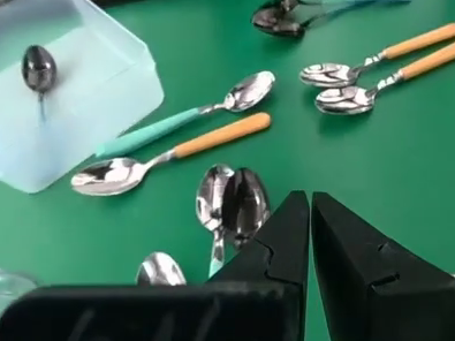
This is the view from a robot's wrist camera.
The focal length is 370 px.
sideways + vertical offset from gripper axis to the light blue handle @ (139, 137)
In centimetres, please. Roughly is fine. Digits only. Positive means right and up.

-15, -7

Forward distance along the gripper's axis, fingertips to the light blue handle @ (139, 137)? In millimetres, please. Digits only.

253

